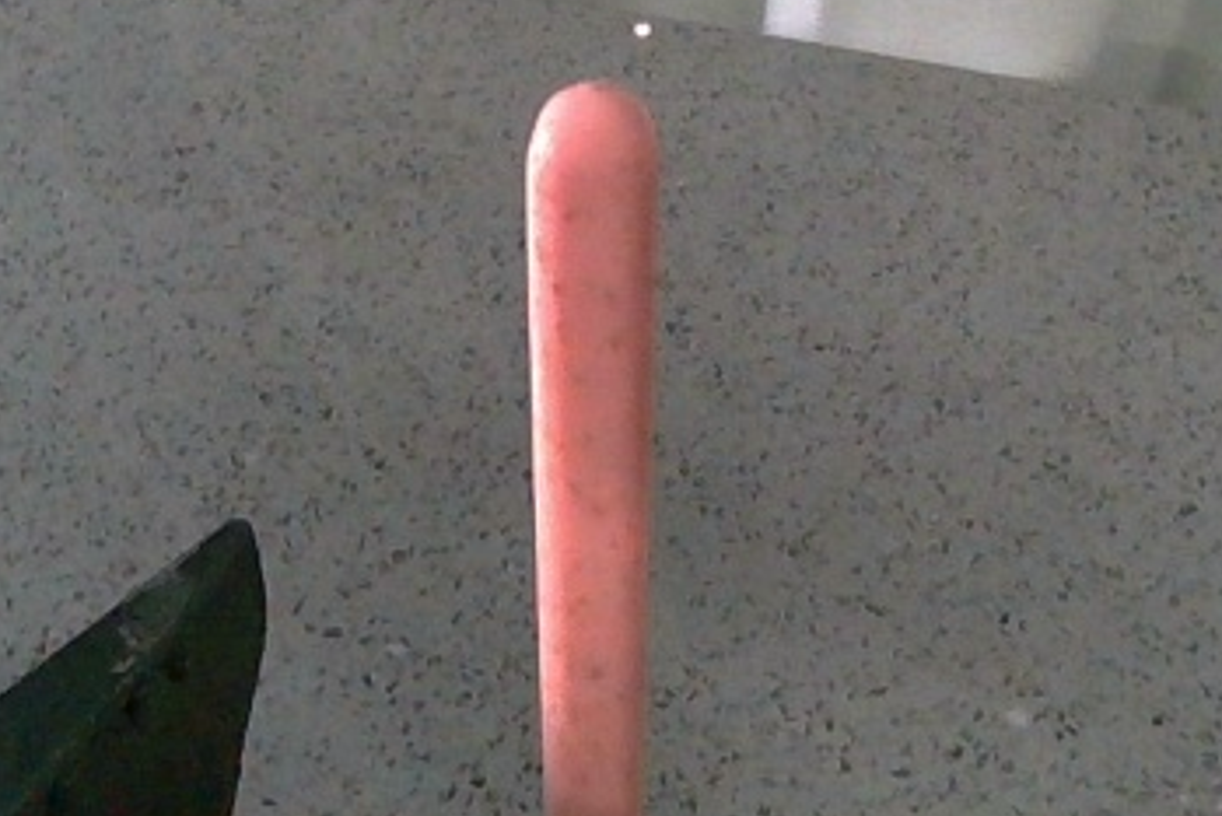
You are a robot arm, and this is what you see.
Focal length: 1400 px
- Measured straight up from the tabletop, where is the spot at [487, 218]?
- roughly 0.000 meters
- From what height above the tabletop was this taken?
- roughly 0.264 meters
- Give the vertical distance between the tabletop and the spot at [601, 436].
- roughly 0.197 meters
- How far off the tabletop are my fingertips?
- roughly 0.172 meters
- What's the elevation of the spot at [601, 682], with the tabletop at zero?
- roughly 0.181 meters
